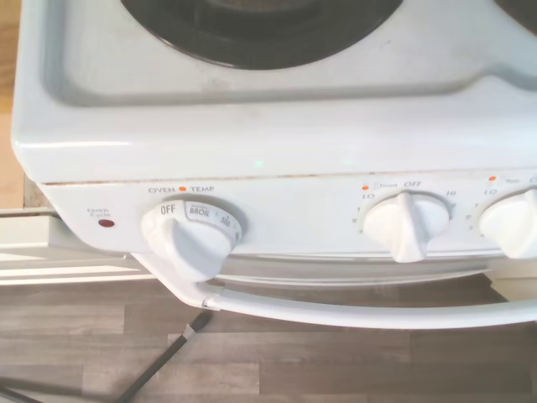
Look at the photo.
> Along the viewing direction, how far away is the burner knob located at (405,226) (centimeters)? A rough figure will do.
29 centimeters
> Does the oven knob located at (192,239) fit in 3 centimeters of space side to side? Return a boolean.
false
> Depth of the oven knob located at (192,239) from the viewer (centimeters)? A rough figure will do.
30 centimeters
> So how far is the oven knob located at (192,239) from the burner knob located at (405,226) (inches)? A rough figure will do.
5 inches
